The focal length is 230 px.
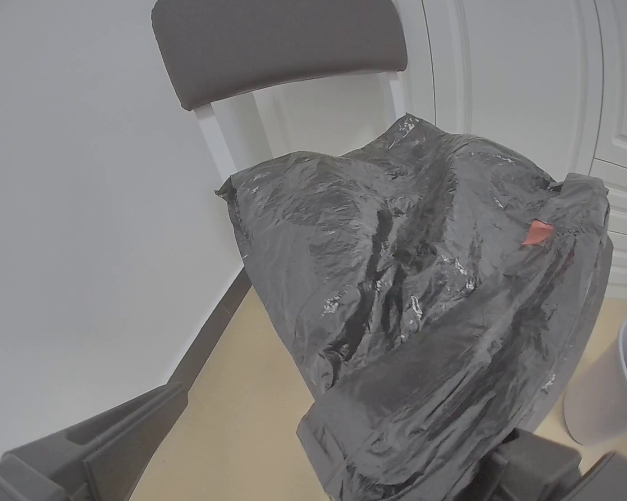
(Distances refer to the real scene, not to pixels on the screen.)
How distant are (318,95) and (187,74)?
12.84 inches

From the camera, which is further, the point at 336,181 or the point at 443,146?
the point at 443,146

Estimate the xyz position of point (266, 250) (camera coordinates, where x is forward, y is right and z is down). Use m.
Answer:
(0.190, -0.038, -0.001)

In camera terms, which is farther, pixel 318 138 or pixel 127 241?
pixel 318 138

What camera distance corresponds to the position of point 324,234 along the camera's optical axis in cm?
17.8

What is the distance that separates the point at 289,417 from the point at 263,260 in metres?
0.496

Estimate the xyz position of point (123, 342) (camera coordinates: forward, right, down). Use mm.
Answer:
(419, -452, 213)

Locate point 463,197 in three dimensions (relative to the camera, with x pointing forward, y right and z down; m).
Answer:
(0.192, 0.136, -0.050)

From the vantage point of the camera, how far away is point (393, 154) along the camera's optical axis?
1.199ft

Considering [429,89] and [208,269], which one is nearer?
[429,89]

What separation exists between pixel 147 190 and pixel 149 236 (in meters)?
0.111

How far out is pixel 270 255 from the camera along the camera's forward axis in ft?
0.602

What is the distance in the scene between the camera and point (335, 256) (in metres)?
0.161

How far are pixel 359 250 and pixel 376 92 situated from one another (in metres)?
0.431

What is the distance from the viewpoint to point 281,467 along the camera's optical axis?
0.383 m

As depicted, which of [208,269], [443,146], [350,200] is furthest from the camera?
[208,269]

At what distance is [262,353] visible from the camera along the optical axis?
648 millimetres

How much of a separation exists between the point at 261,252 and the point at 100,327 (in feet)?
1.592

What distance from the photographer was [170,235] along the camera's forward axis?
534 millimetres

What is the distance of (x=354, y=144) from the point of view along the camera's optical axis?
52.6cm

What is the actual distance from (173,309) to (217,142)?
47.9 cm

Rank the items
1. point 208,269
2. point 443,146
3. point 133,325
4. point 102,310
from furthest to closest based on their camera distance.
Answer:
1. point 208,269
2. point 133,325
3. point 102,310
4. point 443,146

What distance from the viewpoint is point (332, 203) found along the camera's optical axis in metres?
0.208
